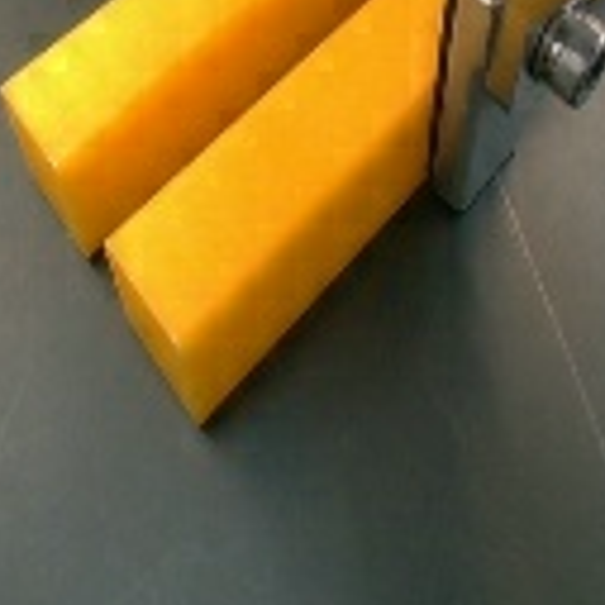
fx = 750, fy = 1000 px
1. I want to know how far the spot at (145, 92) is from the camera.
Estimated at 12.0cm.
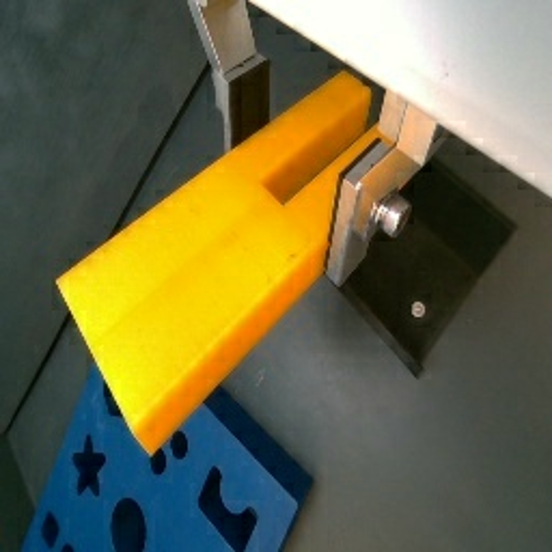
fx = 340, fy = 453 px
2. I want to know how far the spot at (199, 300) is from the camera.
Estimated at 11.5cm.
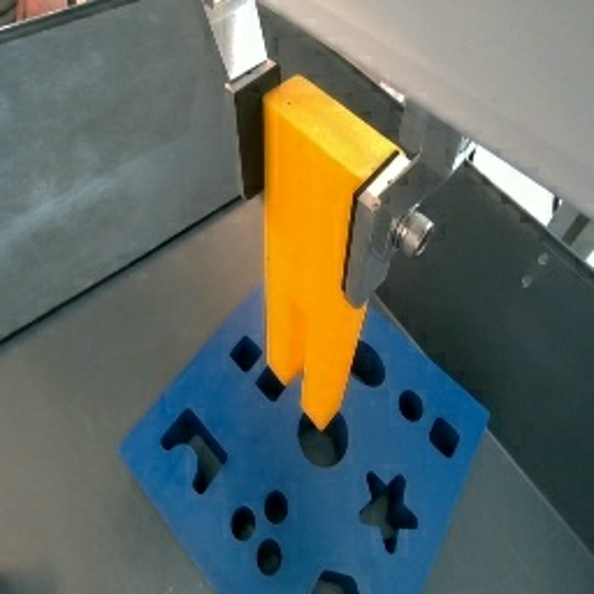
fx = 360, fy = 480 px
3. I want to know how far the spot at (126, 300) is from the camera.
Estimated at 41.3cm.
